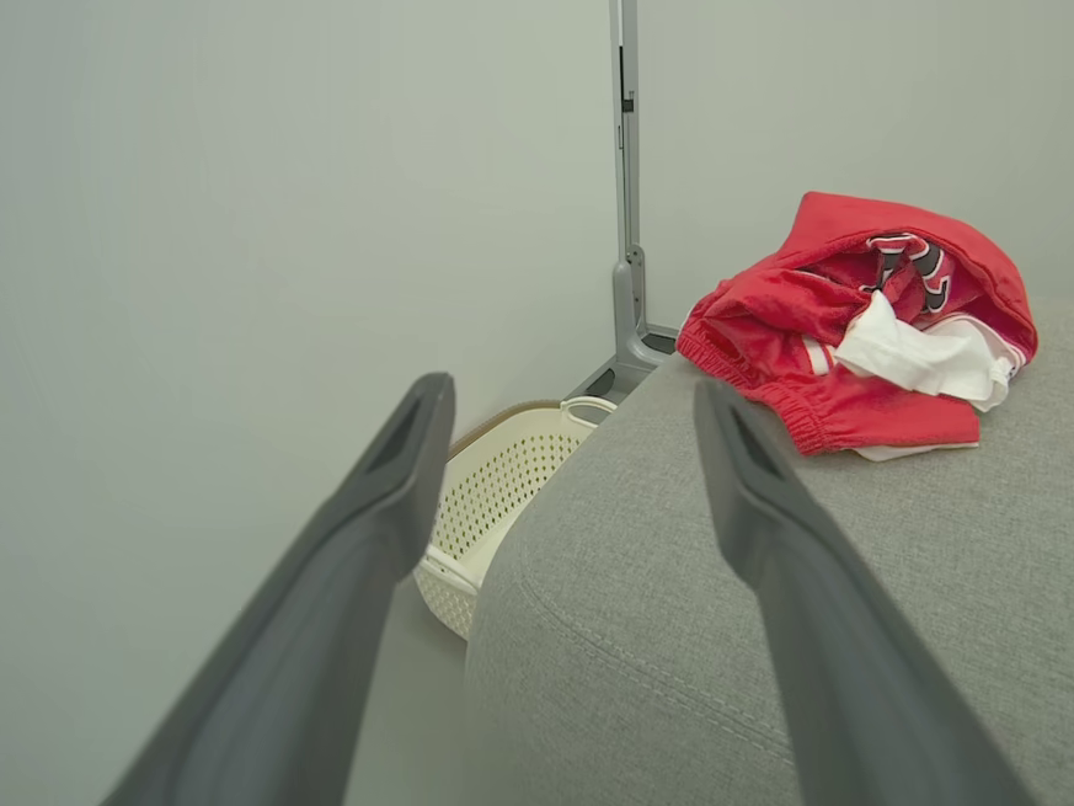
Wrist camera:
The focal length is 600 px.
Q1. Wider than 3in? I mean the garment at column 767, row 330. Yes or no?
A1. yes

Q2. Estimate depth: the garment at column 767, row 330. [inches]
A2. 15.2

